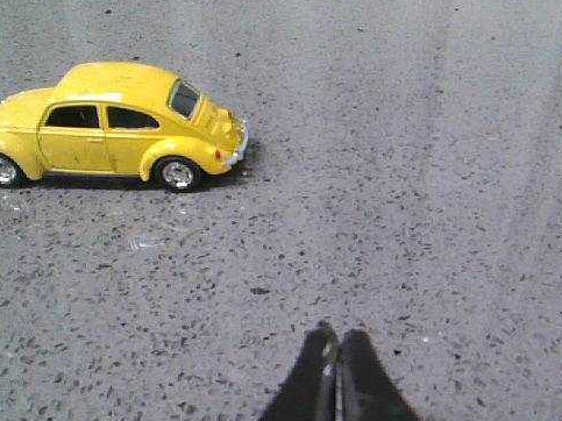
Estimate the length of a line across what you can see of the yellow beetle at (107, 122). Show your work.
Actual size ≈ 4.6 cm
Opposite edges: (106, 175), (109, 62)
Size in pixels = sqrt((109 - 106)^2 + (175 - 62)^2) = 113 px
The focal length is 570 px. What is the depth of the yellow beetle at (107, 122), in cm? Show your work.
Distance from the camera = focal length * actual size / size in pixels = 570 * 4.6 / 113 = 23.2 cm
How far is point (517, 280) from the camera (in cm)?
19.5
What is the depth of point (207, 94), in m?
0.302
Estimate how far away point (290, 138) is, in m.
0.267
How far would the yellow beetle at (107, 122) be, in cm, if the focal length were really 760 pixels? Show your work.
Distance from the camera = focal length * actual size / size in pixels = 760 * 4.6 / 113 = 30.9 cm
